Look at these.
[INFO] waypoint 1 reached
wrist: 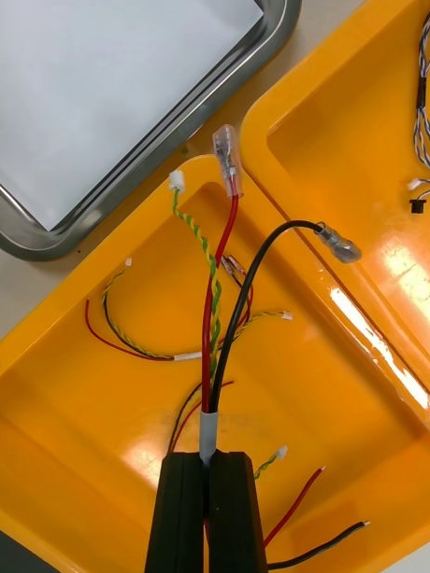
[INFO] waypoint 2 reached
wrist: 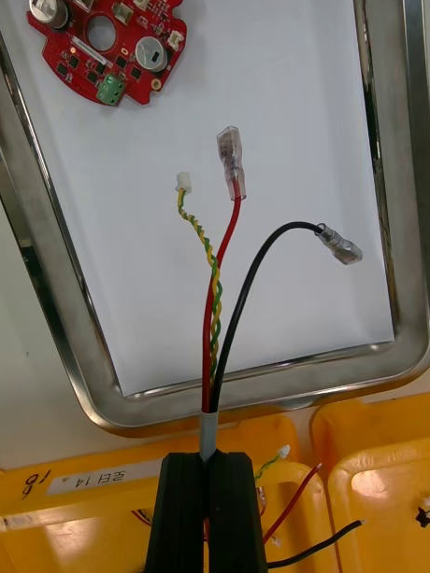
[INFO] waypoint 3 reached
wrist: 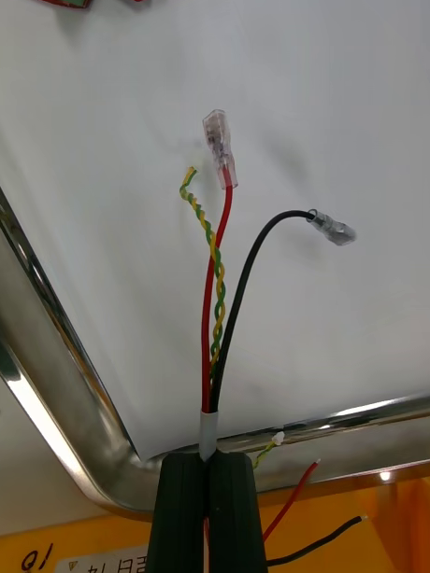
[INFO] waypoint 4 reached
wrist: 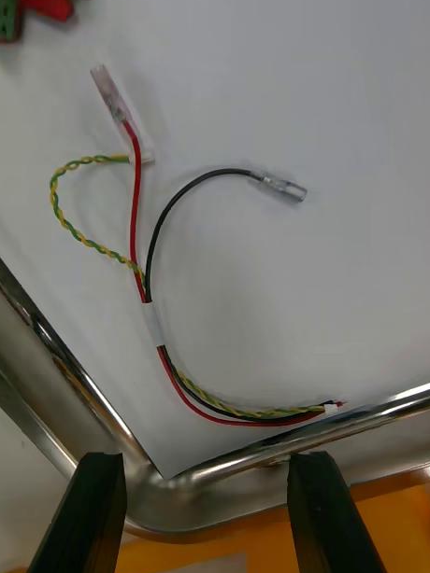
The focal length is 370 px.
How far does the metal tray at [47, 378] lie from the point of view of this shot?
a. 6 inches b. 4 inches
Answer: a. 6 inches
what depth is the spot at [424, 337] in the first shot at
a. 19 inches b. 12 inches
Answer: b. 12 inches
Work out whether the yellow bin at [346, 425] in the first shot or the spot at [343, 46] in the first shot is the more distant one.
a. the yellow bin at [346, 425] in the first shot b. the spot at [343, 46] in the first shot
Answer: a. the yellow bin at [346, 425] in the first shot
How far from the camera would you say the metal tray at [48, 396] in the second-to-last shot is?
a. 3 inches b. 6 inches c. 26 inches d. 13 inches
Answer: b. 6 inches
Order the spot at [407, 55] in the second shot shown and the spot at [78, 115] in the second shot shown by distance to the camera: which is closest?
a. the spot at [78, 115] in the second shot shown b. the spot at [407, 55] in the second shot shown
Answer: b. the spot at [407, 55] in the second shot shown
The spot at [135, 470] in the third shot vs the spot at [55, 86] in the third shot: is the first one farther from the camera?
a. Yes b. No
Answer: a. Yes
